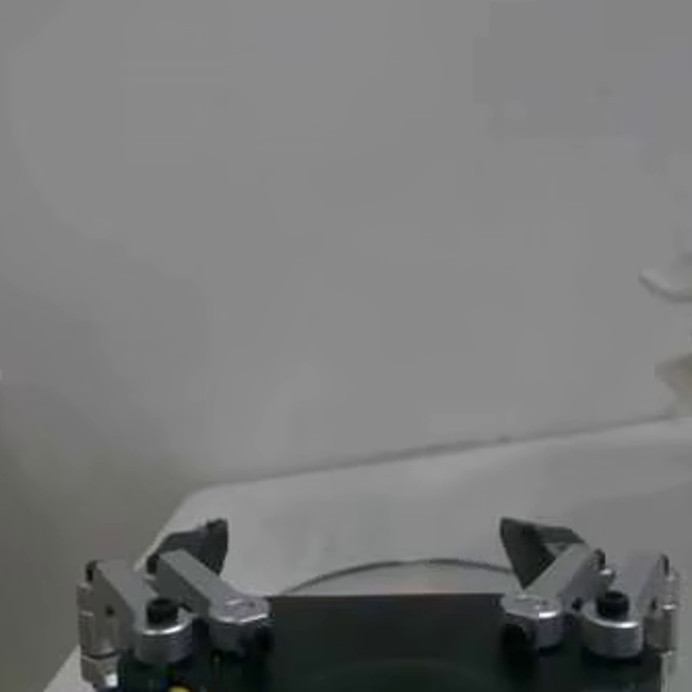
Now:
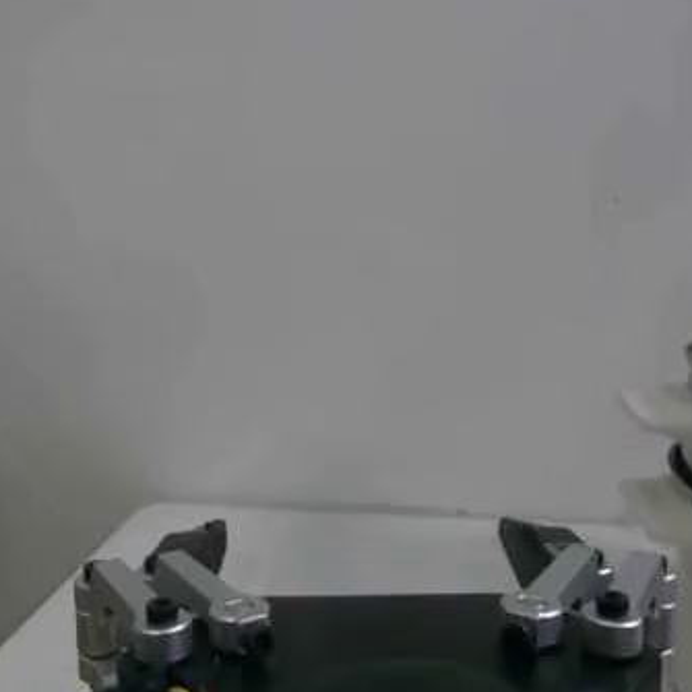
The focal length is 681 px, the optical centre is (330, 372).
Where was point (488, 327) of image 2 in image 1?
[496, 245]
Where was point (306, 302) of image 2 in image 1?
[309, 258]
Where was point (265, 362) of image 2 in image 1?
[280, 326]
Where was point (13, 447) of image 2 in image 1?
[53, 460]
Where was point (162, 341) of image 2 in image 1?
[174, 327]
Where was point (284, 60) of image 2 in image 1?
[236, 17]
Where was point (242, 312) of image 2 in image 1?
[247, 281]
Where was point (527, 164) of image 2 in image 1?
[504, 69]
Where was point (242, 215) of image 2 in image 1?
[227, 184]
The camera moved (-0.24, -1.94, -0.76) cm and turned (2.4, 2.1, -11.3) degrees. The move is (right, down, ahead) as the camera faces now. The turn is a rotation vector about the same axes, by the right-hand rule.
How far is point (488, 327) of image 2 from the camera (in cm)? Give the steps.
In image 1: (496, 245)
Lens distortion: small
Corrected for the turn = (496, 245) rotated by (-2.4, -2.1, 11.3) degrees = (488, 307)
Disparity in y = 307 − 327 = -20 px
Pixels from centre = 307 − 372 = -65 px
Depth = (focal length × move down − pixels from centre × move ahead) / disparity = (681 × (-1.94) − (-65) × (-0.76)) / (-20) = (-1321.14 − 49.4) / (-20) = -1370.54 / (-20) = 68.5 cm
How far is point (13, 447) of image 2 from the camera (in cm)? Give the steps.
In image 1: (53, 460)
Lens distortion: small
Corrected for the turn = (53, 460) rotated by (-2.4, -2.1, 11.3) degrees = (7, 431)
Disparity in y = 431 − 447 = -16 px
Pixels from centre = 431 − 372 = 59 px
Depth = (focal length × move down − pixels from centre × move ahead) / disparity = (681 × (-1.94) − 59 × (-0.76)) / (-16) = (-1321.14 − (-44.84)) / (-16) = -1276.3 / (-16) = 79.8 cm
